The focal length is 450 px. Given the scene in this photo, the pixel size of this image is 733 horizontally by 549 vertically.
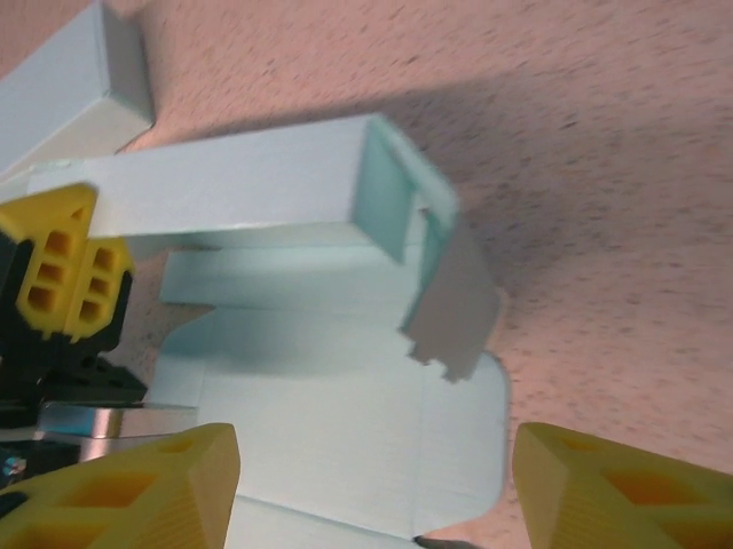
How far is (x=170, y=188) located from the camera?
179 millimetres

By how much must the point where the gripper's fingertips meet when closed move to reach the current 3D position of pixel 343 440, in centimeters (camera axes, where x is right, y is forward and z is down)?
(-1.4, 13.3, 4.7)

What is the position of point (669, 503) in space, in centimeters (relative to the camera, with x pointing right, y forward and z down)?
(4.4, 6.5, 3.3)

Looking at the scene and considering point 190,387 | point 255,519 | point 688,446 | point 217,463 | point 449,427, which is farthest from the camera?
point 190,387

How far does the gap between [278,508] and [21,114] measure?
1.186ft

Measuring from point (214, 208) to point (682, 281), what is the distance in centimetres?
19.0

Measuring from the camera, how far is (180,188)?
17.7 cm

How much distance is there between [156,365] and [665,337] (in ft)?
0.93

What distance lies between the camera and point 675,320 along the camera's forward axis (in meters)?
0.18

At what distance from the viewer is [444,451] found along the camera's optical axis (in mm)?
206

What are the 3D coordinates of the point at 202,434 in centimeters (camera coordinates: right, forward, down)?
(-3.1, 8.4, 2.9)

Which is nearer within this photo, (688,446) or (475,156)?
(688,446)

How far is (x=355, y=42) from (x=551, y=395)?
0.788 ft

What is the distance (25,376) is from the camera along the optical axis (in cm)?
17.4

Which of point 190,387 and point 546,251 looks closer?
point 546,251

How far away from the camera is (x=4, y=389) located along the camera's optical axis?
0.17 m

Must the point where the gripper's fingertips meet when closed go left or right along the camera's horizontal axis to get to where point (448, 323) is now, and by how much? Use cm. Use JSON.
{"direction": "right", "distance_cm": 2.8}

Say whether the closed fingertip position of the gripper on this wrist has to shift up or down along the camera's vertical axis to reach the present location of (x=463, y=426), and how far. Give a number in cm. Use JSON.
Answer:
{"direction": "down", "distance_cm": 3.3}

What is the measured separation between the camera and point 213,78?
1.102 ft

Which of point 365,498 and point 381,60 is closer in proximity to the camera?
point 365,498

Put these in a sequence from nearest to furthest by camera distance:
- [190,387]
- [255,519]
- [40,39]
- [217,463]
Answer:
[217,463] → [255,519] → [190,387] → [40,39]

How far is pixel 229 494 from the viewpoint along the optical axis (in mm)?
89

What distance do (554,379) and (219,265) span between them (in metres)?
0.21

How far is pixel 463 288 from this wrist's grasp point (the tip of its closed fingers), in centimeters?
8.6

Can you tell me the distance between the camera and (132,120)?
1.108ft

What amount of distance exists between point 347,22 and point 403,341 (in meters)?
0.21

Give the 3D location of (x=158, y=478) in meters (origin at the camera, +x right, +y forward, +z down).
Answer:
(-0.032, 0.068, 0.031)
